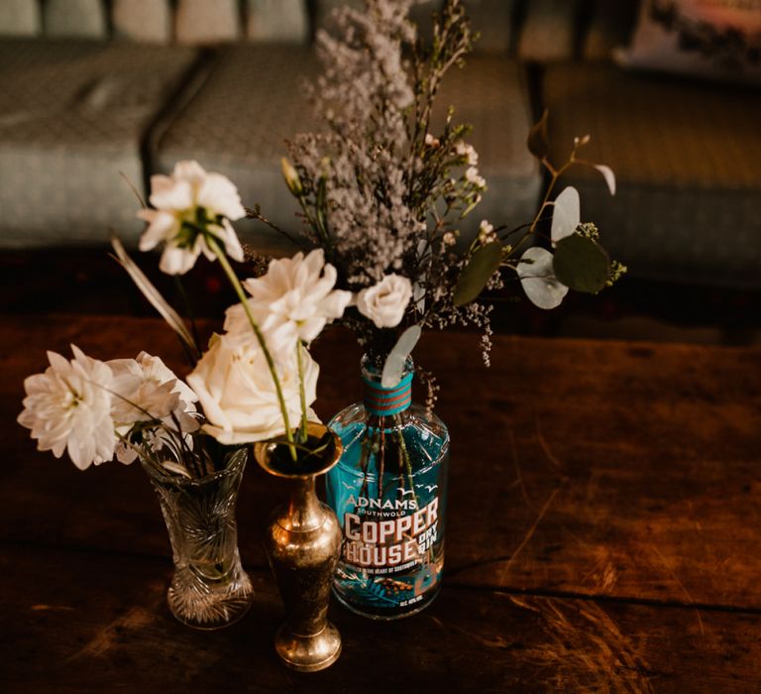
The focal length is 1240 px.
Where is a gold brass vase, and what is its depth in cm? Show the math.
Position in the image: (303, 553)
Edges: (307, 670), (309, 424)
Size in the image = sqrt((309 - 307)^2 + (670 - 424)^2) = 246 px
Actual size: about 17.6 cm
Depth = focal length * actual size / size in the image = 1240 * 17.6 / 246 = 88.7 cm
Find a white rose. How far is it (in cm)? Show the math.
Position in the image: (249, 391)
Edges: (193, 390), (316, 393)
Size in the image = sqrt((316 - 193)^2 + (393 - 390)^2) = 123 px
Actual size: about 7.9 cm
Depth = focal length * actual size / size in the image = 1240 * 7.9 / 123 = 79.6 cm
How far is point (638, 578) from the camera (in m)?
1.035
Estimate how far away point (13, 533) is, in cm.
107.9
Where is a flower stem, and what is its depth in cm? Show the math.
Position in the image: (258, 333)
Edges: (210, 234), (295, 460)
Size in the image = sqrt((295 - 210)^2 + (460 - 234)^2) = 241 px
Actual size: about 14.6 cm
Depth = focal length * actual size / size in the image = 1240 * 14.6 / 241 = 75.1 cm
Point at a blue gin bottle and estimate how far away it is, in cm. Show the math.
Position in the image: (389, 500)
Edges: (378, 365), (389, 619)
Size in the image = sqrt((389 - 378)^2 + (619 - 365)^2) = 254 px
Actual size: about 19.9 cm
Depth = focal length * actual size / size in the image = 1240 * 19.9 / 254 = 97.1 cm
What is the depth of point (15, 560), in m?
1.052
